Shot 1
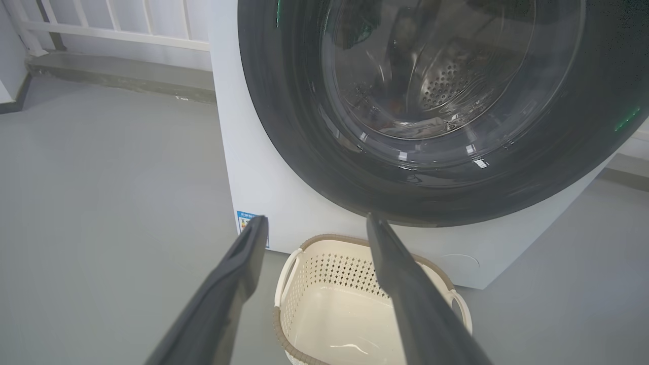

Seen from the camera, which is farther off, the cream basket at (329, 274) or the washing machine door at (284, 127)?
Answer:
the cream basket
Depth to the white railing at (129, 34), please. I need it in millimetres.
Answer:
about 915 mm
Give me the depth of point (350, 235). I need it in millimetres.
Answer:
about 489 mm
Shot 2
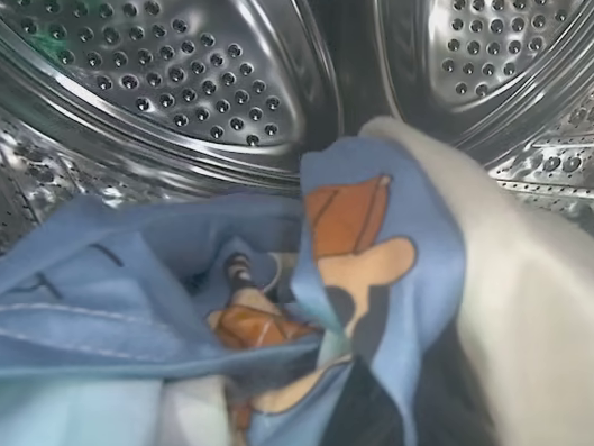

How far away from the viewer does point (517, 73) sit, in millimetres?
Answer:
about 334 mm
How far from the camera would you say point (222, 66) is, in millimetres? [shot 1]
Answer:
about 333 mm
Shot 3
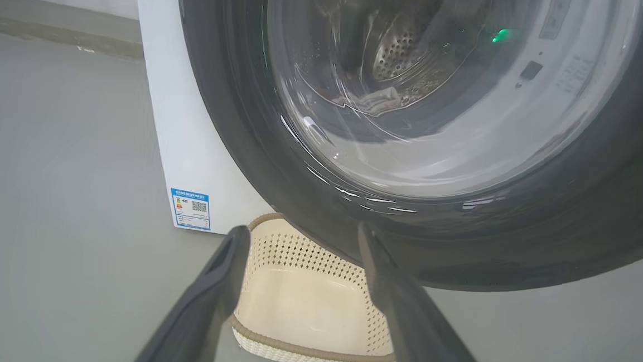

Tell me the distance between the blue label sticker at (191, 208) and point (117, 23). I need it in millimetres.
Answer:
about 798 mm
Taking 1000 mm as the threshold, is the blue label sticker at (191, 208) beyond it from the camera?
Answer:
no
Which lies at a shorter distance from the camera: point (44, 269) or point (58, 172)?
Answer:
point (44, 269)
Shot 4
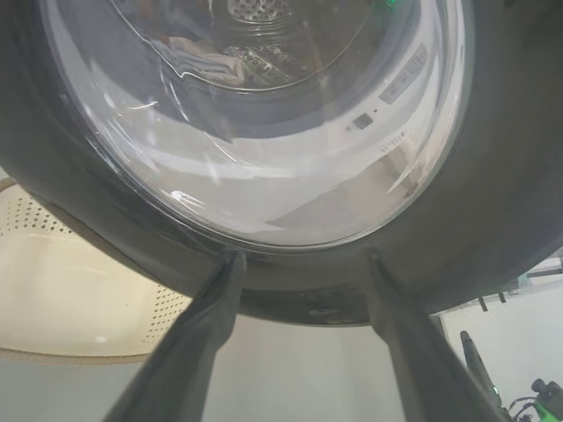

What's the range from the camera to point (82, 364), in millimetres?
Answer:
about 456 mm
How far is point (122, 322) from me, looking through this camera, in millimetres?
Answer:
about 520 mm
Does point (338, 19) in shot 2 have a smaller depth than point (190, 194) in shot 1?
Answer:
yes
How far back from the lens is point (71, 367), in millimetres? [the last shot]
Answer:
about 448 mm
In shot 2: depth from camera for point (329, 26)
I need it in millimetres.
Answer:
about 339 mm
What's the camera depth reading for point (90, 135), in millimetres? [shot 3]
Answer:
about 642 mm
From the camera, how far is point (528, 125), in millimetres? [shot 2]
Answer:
about 331 mm
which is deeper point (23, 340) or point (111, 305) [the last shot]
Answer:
point (111, 305)
